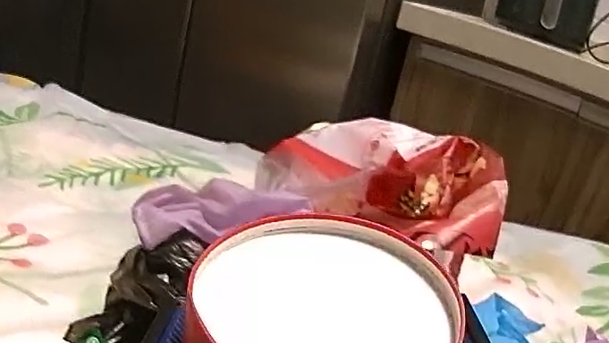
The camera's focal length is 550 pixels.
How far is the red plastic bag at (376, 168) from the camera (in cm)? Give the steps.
Physical size ≈ 12.6 cm
Edges: (295, 136), (503, 219)
Size in the image = √((503 - 295)² + (219 - 136)²) = 224 px
Depth = focal length × physical size / size in the image = 550 × 12.6 / 224 = 30.9 cm
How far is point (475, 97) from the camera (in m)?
0.893
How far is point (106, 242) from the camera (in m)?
0.298
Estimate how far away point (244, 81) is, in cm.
96.8
